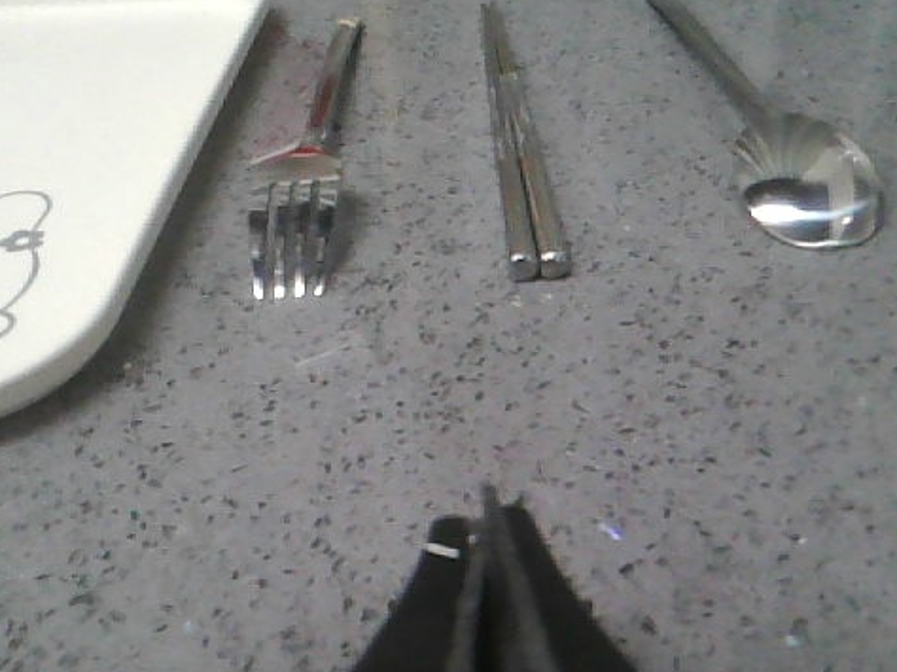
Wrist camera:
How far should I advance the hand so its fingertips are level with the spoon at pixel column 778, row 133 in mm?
179 mm.
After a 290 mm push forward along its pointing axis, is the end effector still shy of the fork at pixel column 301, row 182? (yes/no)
No.
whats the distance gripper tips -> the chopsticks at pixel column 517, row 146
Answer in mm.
180 mm.
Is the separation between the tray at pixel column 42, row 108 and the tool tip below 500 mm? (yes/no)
Yes.
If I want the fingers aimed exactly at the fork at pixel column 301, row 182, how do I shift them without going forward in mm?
Left 47 mm, then up 22 mm.
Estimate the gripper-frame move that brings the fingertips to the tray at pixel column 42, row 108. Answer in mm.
Left 148 mm, then up 30 mm, then forward 223 mm.
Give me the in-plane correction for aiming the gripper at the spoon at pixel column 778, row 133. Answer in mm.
Right 86 mm, then up 29 mm.
